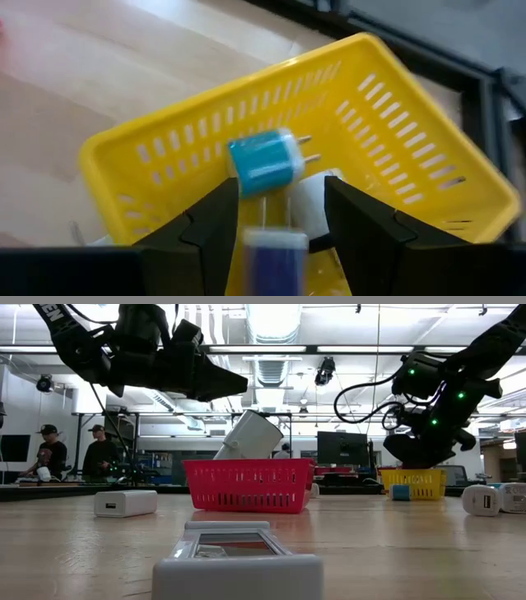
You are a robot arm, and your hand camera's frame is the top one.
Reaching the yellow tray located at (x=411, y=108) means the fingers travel 7.1cm right, 2.4cm up and 4.7cm forward.
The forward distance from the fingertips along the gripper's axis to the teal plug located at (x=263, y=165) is 2.5cm.
